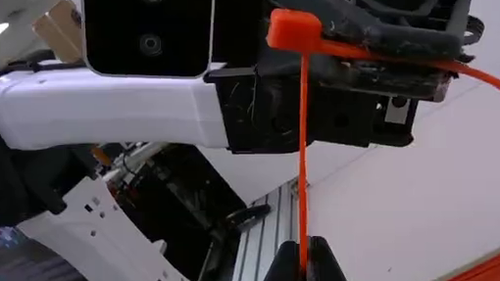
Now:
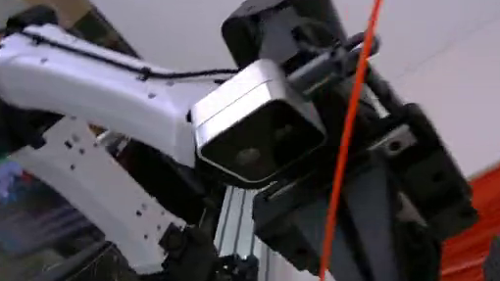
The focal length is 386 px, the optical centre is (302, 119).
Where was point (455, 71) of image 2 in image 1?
[484, 116]
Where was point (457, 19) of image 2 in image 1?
[483, 59]
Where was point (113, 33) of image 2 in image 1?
hidden
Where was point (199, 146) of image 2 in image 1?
moved
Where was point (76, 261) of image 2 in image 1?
on the gripper
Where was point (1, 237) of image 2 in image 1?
out of view
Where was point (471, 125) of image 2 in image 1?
out of view
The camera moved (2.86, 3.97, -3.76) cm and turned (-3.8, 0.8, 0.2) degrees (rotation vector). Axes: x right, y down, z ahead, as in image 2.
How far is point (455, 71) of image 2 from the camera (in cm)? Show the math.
In image 1: (484, 116)
Lens distortion: small
Corrected for the turn = (484, 116) rotated by (3.8, -0.8, -0.2) degrees = (478, 90)
Shift in x = 478 - 455 = 23 px
Pixels from centre = 478 - 302 = 176 px
Depth = (focal length × move right - pixels from centre × move ahead) / shift = (386 × 2.86 - 176 × (-3.76)) / 23 = (1103.96 - (-661.76)) / 23 = 1765.72 / 23 = 76.8 cm
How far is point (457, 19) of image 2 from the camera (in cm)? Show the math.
In image 1: (483, 59)
Lens distortion: small
Corrected for the turn = (483, 59) rotated by (3.8, -0.8, -0.2) degrees = (478, 32)
Shift in x = 478 - 457 = 21 px
Pixels from centre = 478 - 302 = 176 px
Depth = (focal length × move right - pixels from centre × move ahead) / shift = (386 × 2.86 - 176 × (-3.76)) / 21 = (1103.96 - (-661.76)) / 21 = 1765.72 / 21 = 84.1 cm
